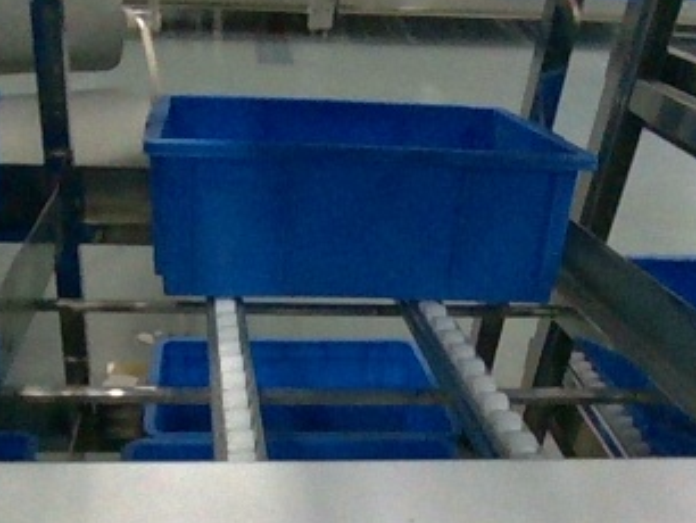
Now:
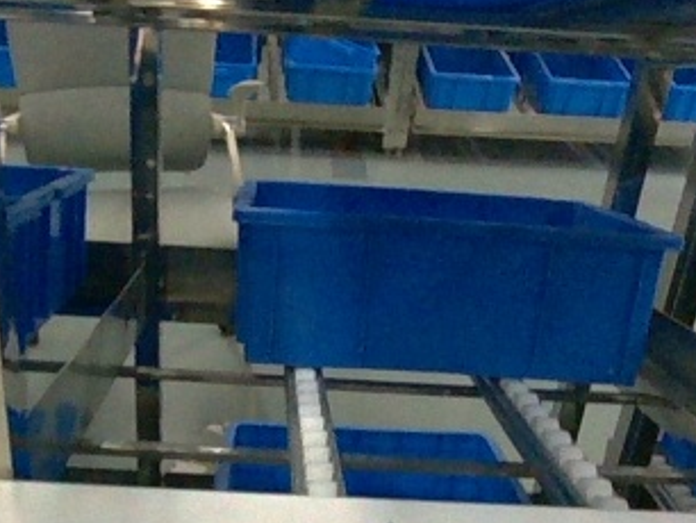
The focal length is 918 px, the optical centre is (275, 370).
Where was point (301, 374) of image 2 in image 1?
[221, 305]
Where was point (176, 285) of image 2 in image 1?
[93, 206]
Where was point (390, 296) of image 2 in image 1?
[307, 224]
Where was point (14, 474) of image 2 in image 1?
out of view
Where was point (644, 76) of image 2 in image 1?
out of view
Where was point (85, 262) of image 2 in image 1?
out of view
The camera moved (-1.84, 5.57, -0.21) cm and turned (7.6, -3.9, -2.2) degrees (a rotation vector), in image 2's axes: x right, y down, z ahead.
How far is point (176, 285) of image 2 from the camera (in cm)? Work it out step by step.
Same point in image 1: (93, 206)
Lens distortion: small
With the camera's turn undone = (93, 206) rotated by (-7.6, 3.9, 2.2) degrees = (163, 325)
Disparity in y = 325 − 285 = 40 px
Pixels from centre = 325 − 370 = -45 px
Depth = (focal length × move down − pixels from centre × move ahead) / disparity = (918 × 5.57 − (-45) × (-0.21)) / 40 = (5113.26 − 9.45) / 40 = 5103.81 / 40 = 127.6 cm
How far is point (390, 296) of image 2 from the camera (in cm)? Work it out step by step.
Same point in image 1: (307, 224)
Lens distortion: small
With the camera's turn undone = (307, 224) rotated by (-7.6, 3.9, 2.2) degrees = (372, 349)
Disparity in y = 349 − 296 = 53 px
Pixels from centre = 349 − 370 = -21 px
Depth = (focal length × move down − pixels from centre × move ahead) / disparity = (918 × 5.57 − (-21) × (-0.21)) / 53 = (5113.26 − 4.41) / 53 = 5108.85 / 53 = 96.4 cm
